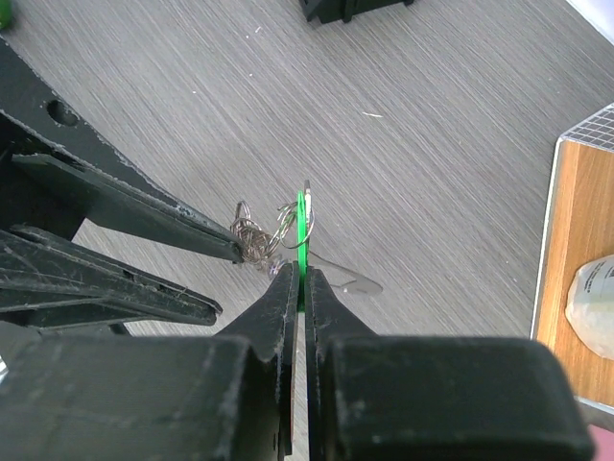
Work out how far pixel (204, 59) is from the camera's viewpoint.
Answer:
~47 centimeters
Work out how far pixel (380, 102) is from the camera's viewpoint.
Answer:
~47 centimeters
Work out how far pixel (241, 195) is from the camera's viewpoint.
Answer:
~43 centimeters
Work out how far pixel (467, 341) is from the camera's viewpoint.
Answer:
~3 centimeters
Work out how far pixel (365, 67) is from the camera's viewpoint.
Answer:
~48 centimeters
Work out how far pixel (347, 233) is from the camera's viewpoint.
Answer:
~43 centimeters
